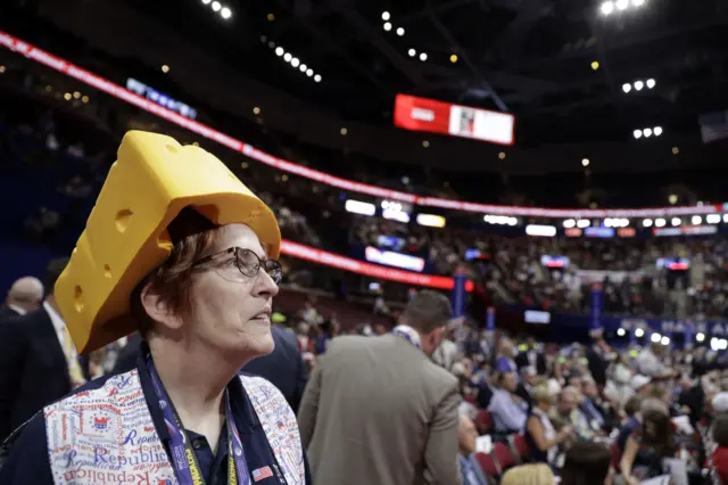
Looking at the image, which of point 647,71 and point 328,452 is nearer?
point 328,452

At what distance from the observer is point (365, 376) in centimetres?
263

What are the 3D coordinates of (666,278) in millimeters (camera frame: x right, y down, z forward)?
(12878, 1528, 24141)

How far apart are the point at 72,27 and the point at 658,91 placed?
22065 millimetres

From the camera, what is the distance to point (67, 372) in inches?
108

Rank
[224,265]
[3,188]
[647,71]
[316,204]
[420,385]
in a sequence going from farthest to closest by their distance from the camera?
[316,204]
[647,71]
[3,188]
[420,385]
[224,265]

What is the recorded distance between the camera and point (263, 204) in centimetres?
119

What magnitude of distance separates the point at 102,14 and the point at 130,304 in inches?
850

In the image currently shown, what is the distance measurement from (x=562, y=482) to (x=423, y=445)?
2.38ft

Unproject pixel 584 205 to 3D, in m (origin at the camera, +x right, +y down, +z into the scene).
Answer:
(12.01, -2.02, 30.89)

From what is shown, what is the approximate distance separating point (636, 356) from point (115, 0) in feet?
64.4

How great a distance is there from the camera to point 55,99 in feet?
49.1

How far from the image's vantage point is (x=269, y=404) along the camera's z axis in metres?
1.27

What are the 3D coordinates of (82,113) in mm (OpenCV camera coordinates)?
(-7782, -3569, 15648)

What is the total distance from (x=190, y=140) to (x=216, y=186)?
21.6 m

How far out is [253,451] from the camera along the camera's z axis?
114 centimetres

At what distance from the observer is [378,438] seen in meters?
2.55

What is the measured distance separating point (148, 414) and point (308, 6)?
20.5 metres

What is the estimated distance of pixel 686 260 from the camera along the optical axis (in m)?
26.1

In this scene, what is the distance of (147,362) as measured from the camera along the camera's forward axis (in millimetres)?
1143

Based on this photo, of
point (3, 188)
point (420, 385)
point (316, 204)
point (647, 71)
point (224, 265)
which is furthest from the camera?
point (316, 204)

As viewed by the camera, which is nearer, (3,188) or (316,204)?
(3,188)

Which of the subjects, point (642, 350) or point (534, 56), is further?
point (534, 56)
